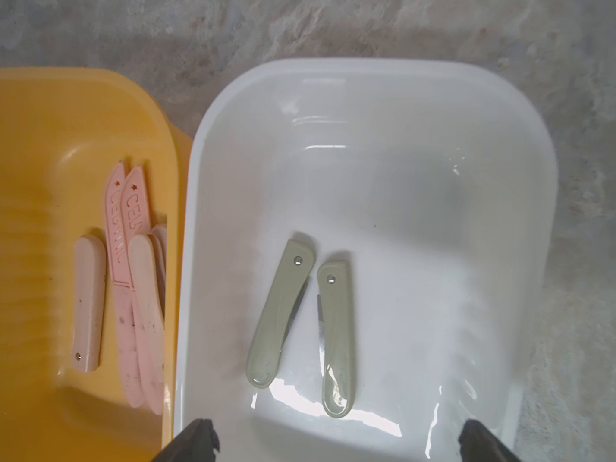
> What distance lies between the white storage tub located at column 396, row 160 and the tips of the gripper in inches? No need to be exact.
6
